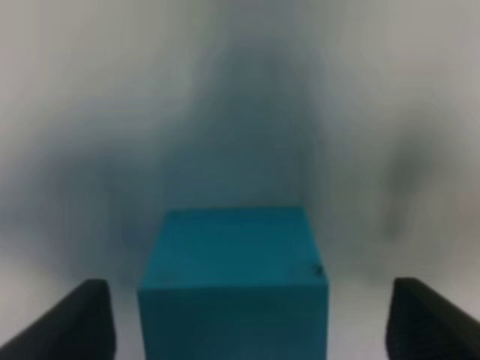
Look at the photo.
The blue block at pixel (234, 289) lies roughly 0.026 meters from the fingertips.
